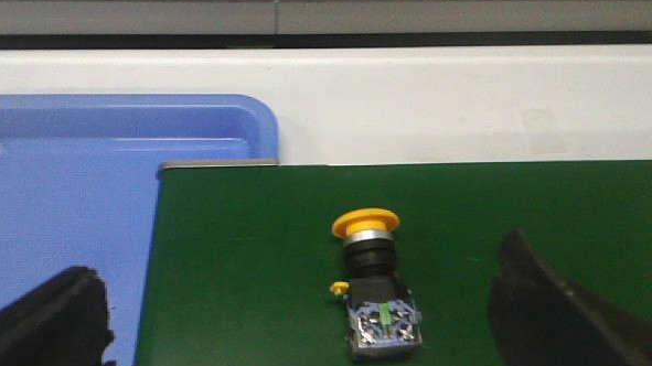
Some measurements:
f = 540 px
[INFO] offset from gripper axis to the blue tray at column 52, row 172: 184 millimetres left / 72 millimetres down
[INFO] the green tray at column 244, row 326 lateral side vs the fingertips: Left
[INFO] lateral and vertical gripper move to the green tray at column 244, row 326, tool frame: 27 millimetres left / 108 millimetres down
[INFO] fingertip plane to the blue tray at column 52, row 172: 296 millimetres
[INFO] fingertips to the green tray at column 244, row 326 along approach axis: 151 millimetres
